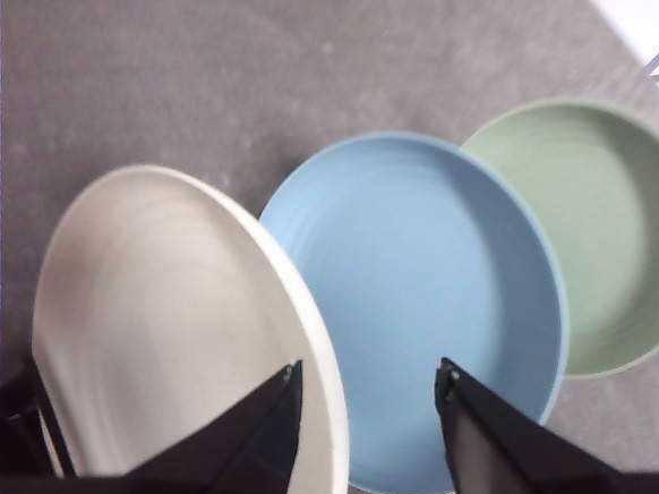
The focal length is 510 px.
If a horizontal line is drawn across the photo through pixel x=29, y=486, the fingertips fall above it.
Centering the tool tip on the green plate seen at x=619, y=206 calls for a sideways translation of 7 in to the right.
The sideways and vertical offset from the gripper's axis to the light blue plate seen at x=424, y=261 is 1 in to the right and 1 in down.
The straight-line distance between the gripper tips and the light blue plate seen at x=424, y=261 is 7 in.
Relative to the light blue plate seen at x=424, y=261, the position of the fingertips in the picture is lower.
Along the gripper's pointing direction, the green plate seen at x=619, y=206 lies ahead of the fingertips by 9 in.
